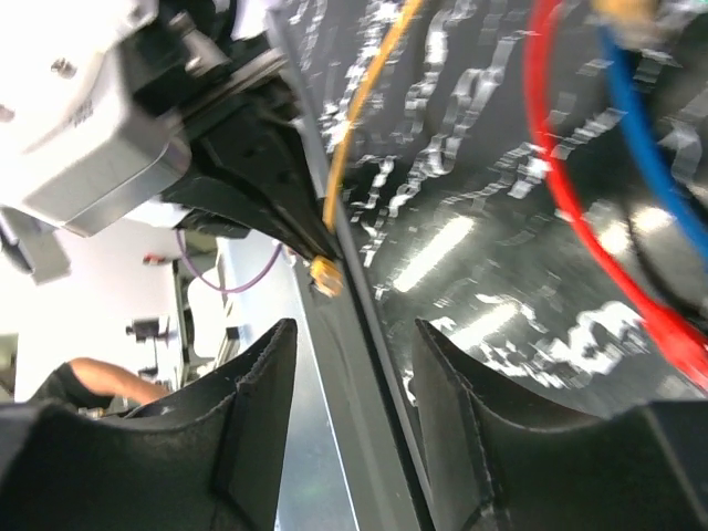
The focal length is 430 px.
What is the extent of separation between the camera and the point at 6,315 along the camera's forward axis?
2.133 metres

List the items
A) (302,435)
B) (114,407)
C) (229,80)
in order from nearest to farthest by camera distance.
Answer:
(229,80)
(302,435)
(114,407)

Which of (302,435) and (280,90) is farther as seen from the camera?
(302,435)

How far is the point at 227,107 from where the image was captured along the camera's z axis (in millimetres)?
154

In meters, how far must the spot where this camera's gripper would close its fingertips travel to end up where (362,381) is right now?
0.286

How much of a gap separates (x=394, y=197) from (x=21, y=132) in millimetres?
283

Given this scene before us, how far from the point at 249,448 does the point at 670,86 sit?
204 millimetres

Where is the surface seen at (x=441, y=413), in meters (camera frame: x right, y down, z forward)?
(0.019, 0.033, 0.099)

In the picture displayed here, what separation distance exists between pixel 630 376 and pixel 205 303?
4.397ft

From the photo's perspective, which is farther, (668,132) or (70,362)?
(70,362)

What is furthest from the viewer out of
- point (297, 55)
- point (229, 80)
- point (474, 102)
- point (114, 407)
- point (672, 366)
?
point (114, 407)

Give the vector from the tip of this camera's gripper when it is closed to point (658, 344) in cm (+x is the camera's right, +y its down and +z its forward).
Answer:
(12.1, 1.0, 2.0)

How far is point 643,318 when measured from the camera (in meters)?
0.174

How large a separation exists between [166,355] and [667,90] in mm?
2830

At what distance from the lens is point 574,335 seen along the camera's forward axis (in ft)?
0.716

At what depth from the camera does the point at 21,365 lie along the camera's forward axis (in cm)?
216.0

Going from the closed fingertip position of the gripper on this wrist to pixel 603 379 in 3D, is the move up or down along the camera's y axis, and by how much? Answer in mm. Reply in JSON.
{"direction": "down", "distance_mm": 33}

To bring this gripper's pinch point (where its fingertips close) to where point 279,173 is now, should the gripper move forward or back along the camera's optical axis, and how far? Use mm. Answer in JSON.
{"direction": "forward", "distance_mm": 41}

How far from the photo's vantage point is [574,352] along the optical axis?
0.219 m

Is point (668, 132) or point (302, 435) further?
point (302, 435)

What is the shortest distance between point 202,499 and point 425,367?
2.90 inches

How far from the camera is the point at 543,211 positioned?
9.08 inches

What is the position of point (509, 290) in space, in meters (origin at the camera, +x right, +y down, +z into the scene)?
(0.089, 0.012, 0.255)

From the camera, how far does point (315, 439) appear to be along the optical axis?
53.8 centimetres

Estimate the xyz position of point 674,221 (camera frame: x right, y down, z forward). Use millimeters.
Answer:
(129, -20, 175)

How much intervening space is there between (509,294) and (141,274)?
244.6 centimetres

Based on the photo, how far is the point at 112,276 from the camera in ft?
7.509
